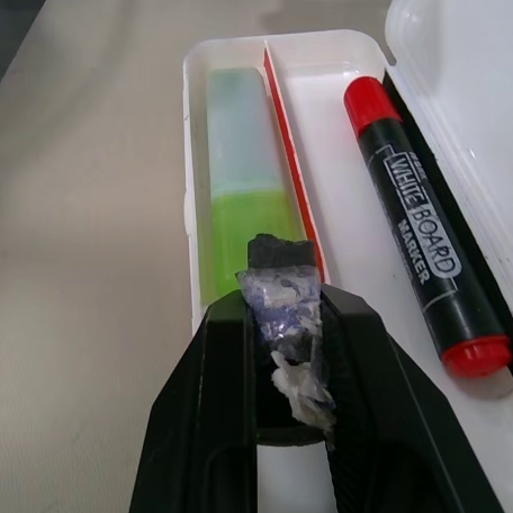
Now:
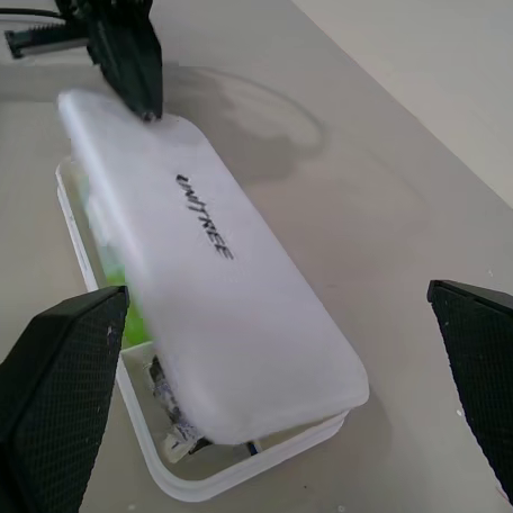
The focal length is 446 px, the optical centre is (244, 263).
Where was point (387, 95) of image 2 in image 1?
out of view
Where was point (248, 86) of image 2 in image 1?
out of view
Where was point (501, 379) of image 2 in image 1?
on the gripper
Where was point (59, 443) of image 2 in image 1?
on the gripper
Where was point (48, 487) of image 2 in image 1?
on the gripper
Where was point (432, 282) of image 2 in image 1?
on the gripper
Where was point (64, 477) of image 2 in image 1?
on the gripper
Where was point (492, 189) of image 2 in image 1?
out of view
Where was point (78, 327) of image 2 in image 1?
on the gripper
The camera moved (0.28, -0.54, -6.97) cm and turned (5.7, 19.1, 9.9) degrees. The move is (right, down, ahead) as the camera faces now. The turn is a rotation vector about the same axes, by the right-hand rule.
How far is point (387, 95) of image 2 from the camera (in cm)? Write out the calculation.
In image 1: out of view, so can't triangulate
Depth by eye: about 40.5 cm
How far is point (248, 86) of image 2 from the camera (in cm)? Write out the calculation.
In image 1: out of view, so can't triangulate
Depth by eye: about 37.6 cm
